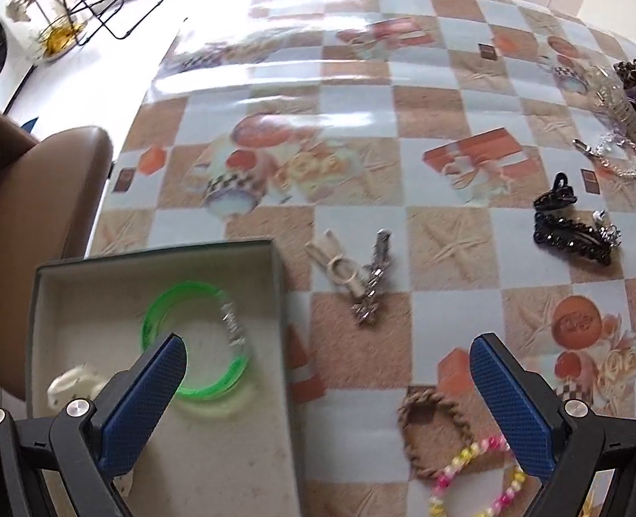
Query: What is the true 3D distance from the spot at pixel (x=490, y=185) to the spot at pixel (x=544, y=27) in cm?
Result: 30.2
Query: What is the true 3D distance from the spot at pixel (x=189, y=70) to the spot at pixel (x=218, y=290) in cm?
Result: 25.9
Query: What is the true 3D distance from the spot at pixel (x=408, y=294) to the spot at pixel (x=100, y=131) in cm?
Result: 57.5
